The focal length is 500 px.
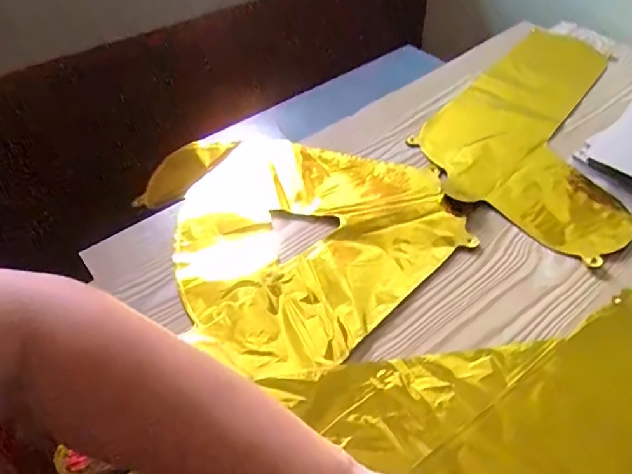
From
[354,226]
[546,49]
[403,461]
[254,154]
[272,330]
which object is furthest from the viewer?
[546,49]

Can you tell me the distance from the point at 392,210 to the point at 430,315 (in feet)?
0.41

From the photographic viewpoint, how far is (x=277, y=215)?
50.8cm

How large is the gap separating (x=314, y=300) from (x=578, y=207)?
0.29 m

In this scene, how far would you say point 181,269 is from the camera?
0.45 metres

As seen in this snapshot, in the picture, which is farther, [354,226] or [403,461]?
[354,226]

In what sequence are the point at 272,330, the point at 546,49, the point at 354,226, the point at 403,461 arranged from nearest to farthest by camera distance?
the point at 403,461, the point at 272,330, the point at 354,226, the point at 546,49

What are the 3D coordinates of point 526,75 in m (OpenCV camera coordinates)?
(0.289, -0.221, 0.674)

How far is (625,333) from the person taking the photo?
402 millimetres

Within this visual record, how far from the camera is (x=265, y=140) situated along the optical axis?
624 millimetres

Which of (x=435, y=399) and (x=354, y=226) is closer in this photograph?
(x=435, y=399)

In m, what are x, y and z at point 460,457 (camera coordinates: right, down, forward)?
(0.099, 0.151, 0.343)

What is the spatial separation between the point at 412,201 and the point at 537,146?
0.614 feet

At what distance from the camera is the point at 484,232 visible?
0.48 meters

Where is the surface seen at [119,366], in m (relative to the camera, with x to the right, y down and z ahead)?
(-0.122, 0.081, 0.310)

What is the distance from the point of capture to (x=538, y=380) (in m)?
0.38

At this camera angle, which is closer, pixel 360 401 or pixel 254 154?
pixel 360 401

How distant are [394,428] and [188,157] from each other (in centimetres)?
39.2

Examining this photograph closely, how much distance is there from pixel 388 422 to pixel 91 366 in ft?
0.67

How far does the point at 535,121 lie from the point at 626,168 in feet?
0.41

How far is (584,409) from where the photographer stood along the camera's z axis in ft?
1.18

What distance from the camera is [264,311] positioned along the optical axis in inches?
16.59

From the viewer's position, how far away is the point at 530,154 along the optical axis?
566 mm
